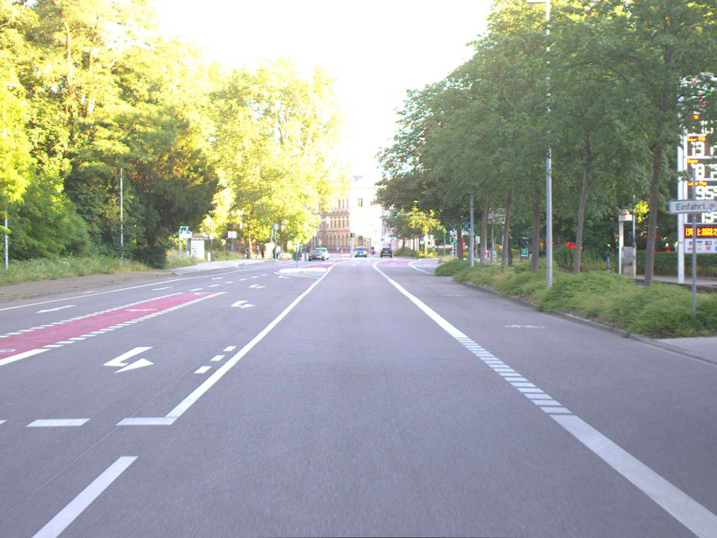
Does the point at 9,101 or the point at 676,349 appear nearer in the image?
the point at 676,349

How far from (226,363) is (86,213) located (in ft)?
193

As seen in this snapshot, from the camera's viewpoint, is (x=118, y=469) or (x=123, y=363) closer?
(x=118, y=469)

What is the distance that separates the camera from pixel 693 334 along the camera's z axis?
86.3 feet

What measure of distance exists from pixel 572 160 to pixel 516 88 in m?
8.11

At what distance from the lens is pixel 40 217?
2833 inches

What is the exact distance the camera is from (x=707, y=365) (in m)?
20.7

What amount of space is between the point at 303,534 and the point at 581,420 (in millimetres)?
5957

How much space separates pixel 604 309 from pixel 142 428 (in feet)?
71.1

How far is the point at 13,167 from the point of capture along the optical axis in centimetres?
6372

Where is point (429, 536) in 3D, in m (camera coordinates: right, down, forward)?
(0.38, 1.41, 8.17)

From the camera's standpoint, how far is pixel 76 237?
7799 centimetres

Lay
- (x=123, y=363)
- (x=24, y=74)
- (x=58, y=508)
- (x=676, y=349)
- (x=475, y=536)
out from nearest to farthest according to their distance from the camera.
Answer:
(x=475, y=536) < (x=58, y=508) < (x=123, y=363) < (x=676, y=349) < (x=24, y=74)

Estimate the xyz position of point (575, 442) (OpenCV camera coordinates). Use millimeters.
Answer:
(1703, 1356, 12039)

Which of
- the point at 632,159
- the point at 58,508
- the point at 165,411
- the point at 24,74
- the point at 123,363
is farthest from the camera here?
the point at 24,74

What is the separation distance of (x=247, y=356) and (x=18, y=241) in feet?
150

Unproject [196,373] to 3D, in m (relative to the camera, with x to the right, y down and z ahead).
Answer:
(-1.91, 1.22, 18.16)

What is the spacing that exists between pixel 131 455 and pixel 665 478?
3.80 meters

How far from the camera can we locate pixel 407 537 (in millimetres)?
8124

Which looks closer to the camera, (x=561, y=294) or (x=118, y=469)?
(x=118, y=469)

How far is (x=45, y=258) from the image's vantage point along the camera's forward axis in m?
76.9

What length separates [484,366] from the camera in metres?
19.9

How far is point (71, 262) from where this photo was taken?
7498cm
